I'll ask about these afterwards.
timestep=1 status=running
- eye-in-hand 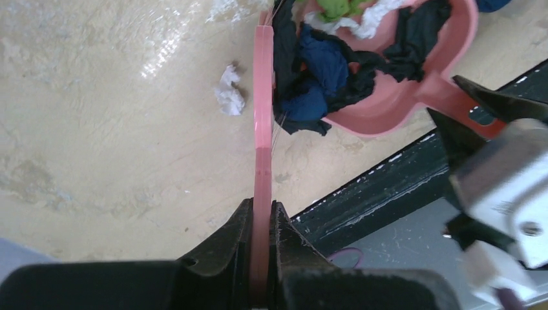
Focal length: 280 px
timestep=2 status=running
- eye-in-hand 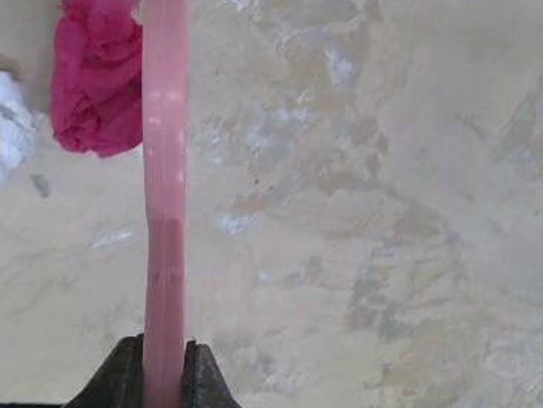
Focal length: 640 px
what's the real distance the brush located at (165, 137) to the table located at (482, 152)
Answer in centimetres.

32.8 cm

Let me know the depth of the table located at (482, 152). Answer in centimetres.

43.0 cm

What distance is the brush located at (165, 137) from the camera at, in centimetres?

14.2 cm

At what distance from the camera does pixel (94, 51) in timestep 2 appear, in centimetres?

26.7 cm

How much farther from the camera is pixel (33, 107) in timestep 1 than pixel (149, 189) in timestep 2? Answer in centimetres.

16.3 cm

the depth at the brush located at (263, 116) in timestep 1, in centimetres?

14.5 cm

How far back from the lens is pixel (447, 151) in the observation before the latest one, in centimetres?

21.4 cm

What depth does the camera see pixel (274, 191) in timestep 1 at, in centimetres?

40.0 cm

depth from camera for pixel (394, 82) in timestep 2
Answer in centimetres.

37.2 cm

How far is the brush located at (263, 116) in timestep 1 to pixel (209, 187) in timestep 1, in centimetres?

26.9 cm

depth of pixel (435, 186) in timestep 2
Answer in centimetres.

42.6 cm

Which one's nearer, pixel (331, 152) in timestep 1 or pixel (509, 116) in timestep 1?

pixel (509, 116) in timestep 1

